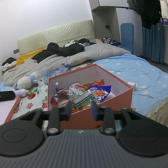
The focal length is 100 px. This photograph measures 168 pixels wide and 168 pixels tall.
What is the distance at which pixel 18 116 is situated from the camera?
45.3 centimetres

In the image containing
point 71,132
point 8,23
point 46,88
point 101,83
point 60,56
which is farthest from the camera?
point 8,23

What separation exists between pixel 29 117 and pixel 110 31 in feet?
8.00

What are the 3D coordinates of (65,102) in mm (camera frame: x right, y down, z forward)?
(-98, 100, 508)

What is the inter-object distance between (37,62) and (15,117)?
852 millimetres

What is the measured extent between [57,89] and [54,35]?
177.4 centimetres

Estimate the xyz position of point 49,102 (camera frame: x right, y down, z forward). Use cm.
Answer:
(-13.9, 7.7, 36.6)

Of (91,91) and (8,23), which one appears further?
(8,23)

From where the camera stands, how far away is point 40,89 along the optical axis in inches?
26.51

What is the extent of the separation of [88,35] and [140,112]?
2.04m

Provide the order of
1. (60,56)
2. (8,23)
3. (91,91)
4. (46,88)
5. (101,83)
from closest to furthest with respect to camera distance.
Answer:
(91,91) → (101,83) → (46,88) → (60,56) → (8,23)

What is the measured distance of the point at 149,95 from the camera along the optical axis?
1.358 feet

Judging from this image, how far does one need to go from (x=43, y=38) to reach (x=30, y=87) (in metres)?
1.57

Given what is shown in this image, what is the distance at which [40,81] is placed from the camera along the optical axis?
0.74 m

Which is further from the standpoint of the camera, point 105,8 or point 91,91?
point 105,8

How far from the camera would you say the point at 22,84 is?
632 mm

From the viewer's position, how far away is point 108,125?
64mm

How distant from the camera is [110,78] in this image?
1.542 feet

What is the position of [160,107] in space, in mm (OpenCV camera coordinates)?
(389, 123, 362)

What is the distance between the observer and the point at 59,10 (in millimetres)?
1644

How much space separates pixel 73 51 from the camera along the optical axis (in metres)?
1.02

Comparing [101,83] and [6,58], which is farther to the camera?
[6,58]

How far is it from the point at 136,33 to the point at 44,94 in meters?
2.27
